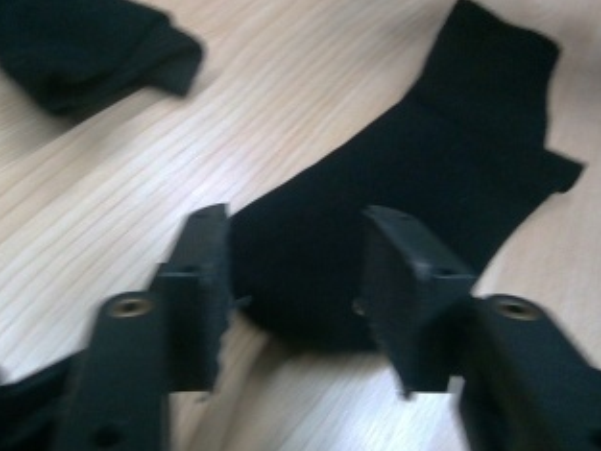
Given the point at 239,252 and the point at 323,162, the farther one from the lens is the point at 323,162.
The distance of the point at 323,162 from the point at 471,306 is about 0.123 metres.
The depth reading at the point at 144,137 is 0.174 metres.
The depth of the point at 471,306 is 0.076 metres.
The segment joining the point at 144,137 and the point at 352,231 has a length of 0.097 metres.
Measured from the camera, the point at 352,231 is 0.170 metres away.
